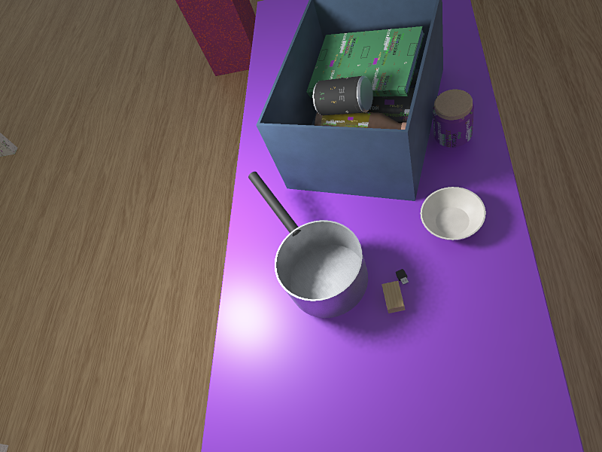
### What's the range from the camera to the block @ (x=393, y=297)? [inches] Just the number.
35.7

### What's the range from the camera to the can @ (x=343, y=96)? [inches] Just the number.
38.8

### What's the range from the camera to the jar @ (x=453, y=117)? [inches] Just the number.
39.1

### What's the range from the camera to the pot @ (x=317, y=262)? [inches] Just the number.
39.7

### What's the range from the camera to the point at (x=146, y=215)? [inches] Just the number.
88.5

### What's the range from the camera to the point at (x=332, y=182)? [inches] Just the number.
41.6

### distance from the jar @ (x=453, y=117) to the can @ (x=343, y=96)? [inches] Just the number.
9.1

